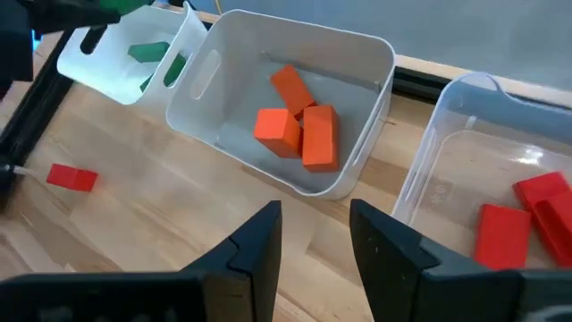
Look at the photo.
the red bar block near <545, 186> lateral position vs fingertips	18.3 centimetres to the right
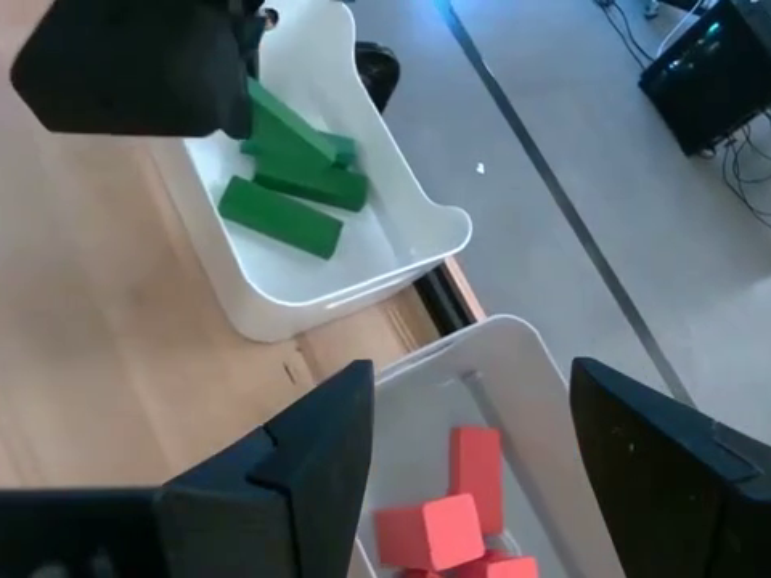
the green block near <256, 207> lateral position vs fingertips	11.8 centimetres to the left
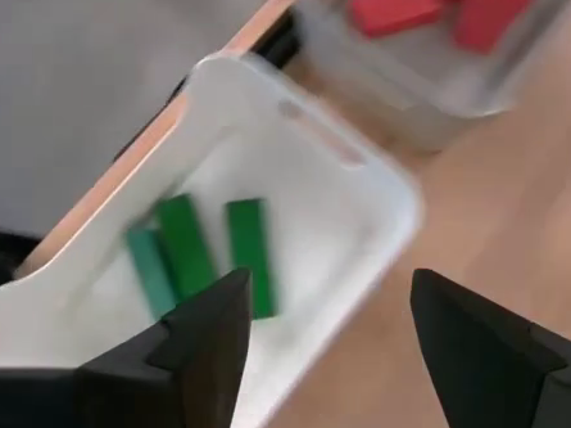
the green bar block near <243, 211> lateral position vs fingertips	4.7 centimetres to the left
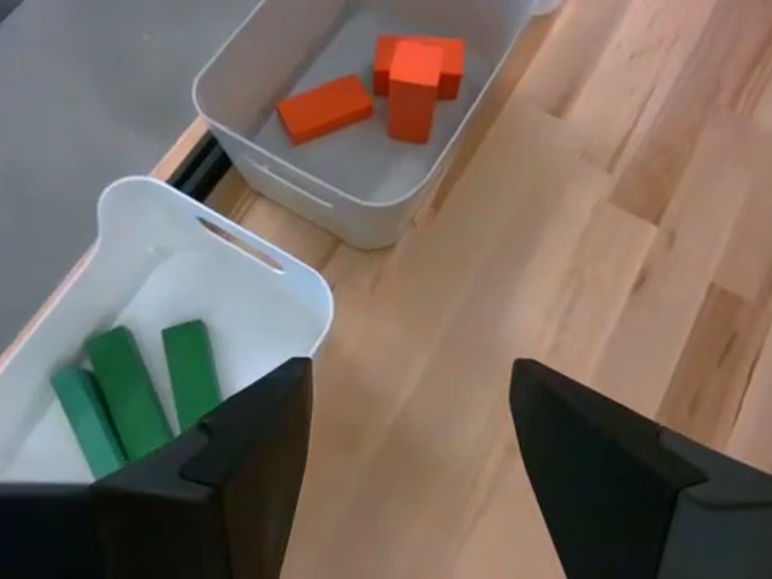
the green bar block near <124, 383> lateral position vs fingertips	15.3 centimetres to the left
